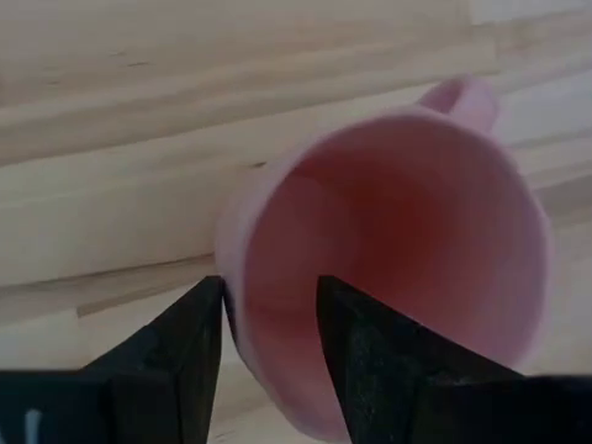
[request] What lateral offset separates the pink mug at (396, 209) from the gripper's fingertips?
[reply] 50 millimeters to the right, more or less.
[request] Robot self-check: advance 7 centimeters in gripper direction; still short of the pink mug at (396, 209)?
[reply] no
